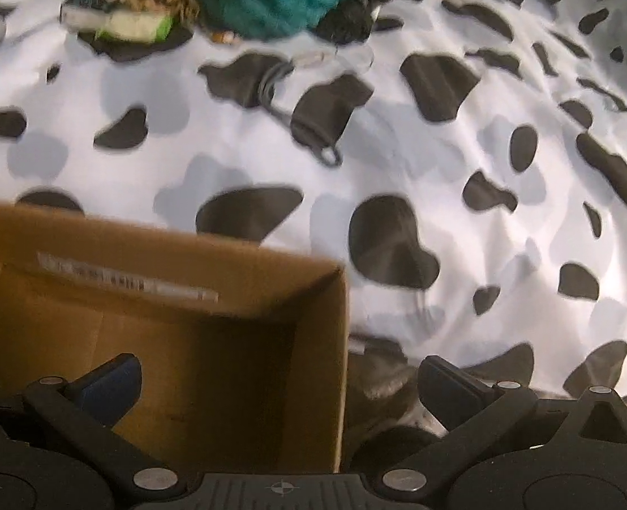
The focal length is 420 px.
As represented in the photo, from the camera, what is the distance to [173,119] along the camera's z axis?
26.4cm

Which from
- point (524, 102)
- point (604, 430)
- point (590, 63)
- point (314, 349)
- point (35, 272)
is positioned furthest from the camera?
point (590, 63)

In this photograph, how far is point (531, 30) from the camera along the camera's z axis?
1.324ft

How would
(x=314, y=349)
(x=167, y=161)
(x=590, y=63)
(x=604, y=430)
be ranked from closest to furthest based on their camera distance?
1. (x=604, y=430)
2. (x=314, y=349)
3. (x=167, y=161)
4. (x=590, y=63)

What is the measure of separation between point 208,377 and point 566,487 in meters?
0.312

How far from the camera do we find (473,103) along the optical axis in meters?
0.315

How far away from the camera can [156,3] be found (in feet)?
0.945

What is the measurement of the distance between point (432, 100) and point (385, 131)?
0.207ft

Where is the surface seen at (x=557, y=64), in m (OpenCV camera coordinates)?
(0.290, -0.221, 0.402)

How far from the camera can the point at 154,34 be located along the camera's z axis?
288mm

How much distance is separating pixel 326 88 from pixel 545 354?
0.884 feet

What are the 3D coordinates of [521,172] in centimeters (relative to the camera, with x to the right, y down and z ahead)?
(16.7, -6.5, 30.7)

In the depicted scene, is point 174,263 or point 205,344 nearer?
point 174,263

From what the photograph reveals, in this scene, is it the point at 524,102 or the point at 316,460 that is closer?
the point at 316,460

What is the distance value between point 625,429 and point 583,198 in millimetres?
305

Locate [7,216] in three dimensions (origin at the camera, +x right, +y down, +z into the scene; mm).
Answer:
(-180, -23, 203)

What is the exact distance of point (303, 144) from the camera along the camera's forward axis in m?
0.274

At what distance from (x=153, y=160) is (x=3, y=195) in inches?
4.53

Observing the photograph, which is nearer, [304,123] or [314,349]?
[314,349]

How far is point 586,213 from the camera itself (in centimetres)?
30.3

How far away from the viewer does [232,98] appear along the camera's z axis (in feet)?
0.899

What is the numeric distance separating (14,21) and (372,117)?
0.346 m

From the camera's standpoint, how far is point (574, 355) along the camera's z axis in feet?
0.969
